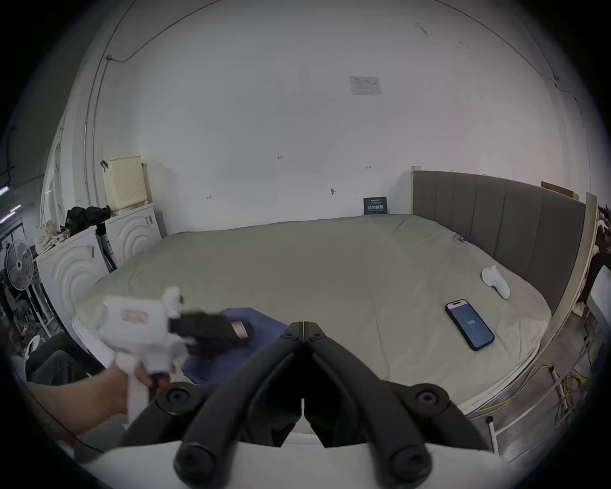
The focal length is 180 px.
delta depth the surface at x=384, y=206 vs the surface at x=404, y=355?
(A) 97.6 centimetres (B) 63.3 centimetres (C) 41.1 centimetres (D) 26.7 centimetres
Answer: (A)
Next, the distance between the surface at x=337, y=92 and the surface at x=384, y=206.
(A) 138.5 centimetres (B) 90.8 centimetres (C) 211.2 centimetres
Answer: (B)
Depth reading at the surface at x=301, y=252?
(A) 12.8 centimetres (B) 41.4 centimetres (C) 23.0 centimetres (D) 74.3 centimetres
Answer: (D)
